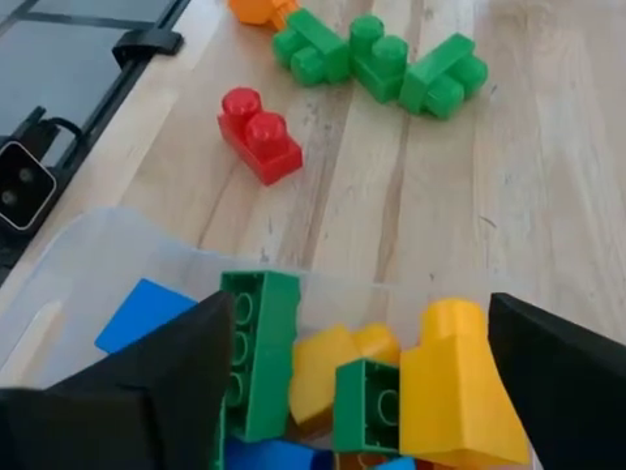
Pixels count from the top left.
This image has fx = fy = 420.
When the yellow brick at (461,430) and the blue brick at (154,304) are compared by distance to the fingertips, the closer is the yellow brick.
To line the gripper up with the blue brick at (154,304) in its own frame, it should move 3.7 inches to the left and 1.8 inches down.
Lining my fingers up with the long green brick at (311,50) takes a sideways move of 0.9 inches to the left.
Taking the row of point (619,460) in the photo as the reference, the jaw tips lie above it.
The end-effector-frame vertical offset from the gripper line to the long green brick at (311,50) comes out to 3.0 inches up.
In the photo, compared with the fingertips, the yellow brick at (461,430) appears lower.
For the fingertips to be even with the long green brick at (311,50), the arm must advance 10.0 inches.
